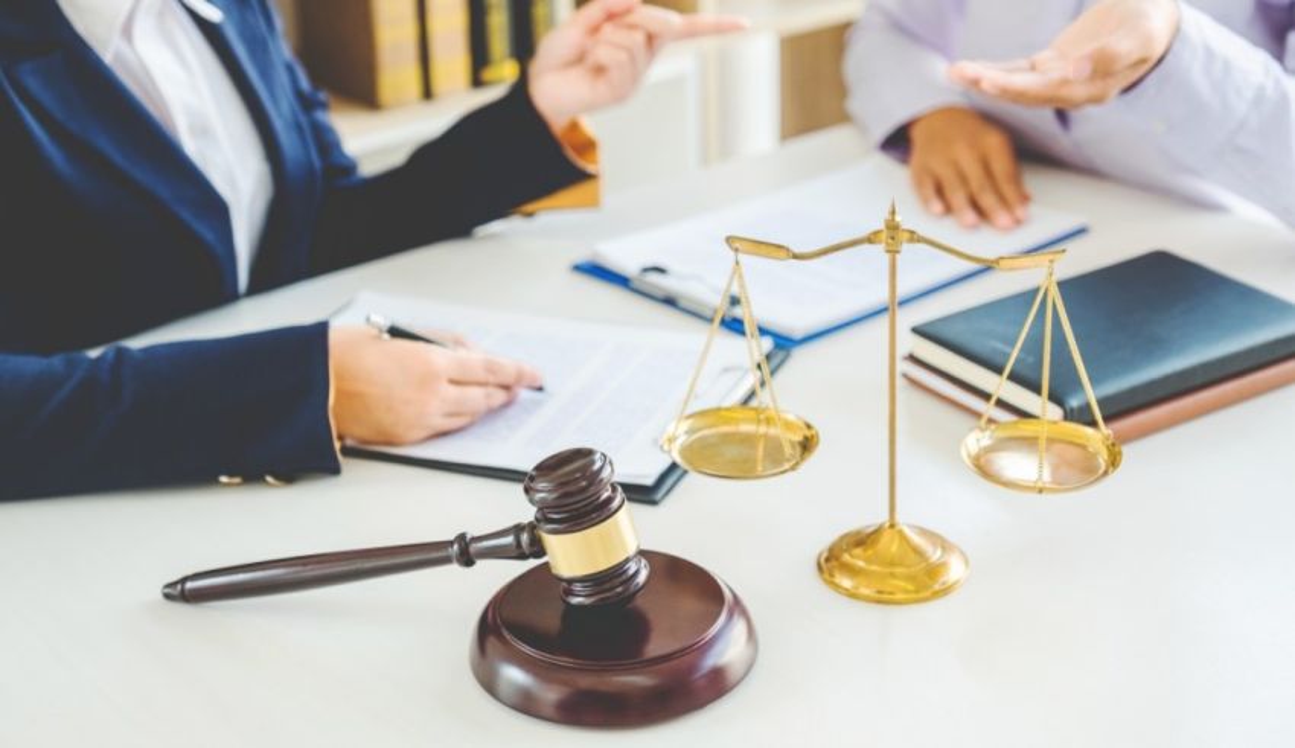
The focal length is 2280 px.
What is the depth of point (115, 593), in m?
1.03
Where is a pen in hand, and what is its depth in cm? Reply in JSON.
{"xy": [413, 335], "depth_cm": 117.3}
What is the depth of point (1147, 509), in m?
1.05
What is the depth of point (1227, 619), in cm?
97.1
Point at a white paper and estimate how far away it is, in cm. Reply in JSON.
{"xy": [818, 227], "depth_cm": 137.7}
